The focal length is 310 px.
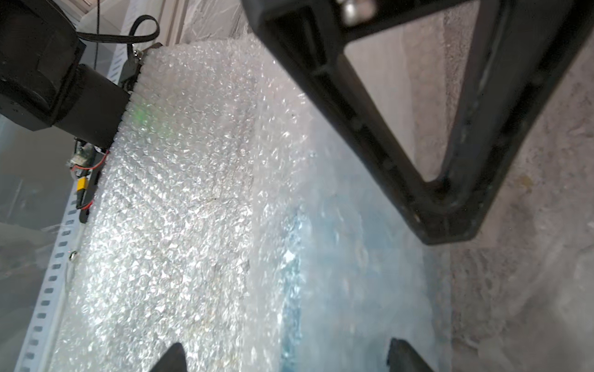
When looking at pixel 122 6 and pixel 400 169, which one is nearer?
pixel 400 169

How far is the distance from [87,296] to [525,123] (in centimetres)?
31.6

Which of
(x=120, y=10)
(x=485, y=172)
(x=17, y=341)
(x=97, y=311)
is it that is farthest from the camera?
(x=120, y=10)

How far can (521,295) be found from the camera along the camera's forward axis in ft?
0.439

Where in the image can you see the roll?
(326, 284)

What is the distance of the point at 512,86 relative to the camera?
0.204 ft

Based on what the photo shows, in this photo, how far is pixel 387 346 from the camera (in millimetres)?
149

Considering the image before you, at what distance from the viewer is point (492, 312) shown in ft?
0.448

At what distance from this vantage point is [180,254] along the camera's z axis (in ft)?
0.773

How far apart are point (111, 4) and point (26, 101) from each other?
1.190ft

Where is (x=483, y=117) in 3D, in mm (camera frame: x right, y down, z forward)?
(41, -14, 70)

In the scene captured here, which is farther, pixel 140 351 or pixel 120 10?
pixel 120 10

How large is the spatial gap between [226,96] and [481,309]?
227mm

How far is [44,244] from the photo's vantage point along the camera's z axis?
0.352 m

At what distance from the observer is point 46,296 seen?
31.3cm

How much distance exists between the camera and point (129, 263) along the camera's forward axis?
0.258m

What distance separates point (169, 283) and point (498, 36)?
0.237 metres

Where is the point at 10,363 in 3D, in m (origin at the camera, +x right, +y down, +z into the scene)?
(-0.281, 0.163, 0.303)
